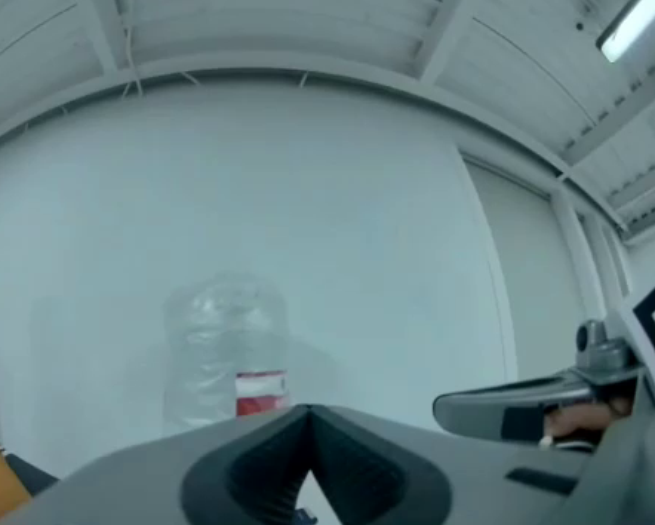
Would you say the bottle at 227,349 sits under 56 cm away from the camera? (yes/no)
yes
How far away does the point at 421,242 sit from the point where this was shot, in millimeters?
898 mm, roughly.
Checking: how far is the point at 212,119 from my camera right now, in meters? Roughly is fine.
About 0.99 m.
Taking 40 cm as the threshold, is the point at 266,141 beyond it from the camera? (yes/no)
yes
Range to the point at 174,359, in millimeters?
It's 316 mm away.
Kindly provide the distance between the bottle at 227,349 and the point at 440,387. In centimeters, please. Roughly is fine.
I'd say 72 cm.
